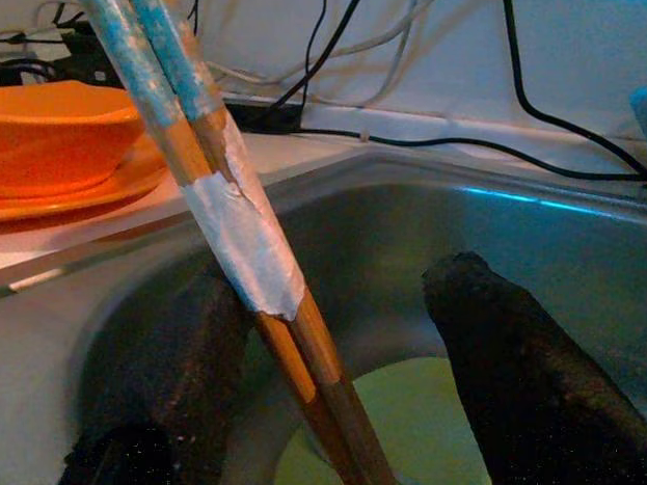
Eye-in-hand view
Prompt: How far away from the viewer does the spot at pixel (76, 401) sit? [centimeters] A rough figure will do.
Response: 13 cm

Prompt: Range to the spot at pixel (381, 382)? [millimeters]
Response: 360 mm

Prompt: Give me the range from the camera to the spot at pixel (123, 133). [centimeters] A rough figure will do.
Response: 27 cm

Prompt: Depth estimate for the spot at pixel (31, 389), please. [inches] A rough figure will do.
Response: 5 in

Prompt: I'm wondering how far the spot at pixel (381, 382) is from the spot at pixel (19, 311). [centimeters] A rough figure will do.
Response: 28 cm

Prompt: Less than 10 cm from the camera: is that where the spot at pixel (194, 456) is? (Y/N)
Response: Y

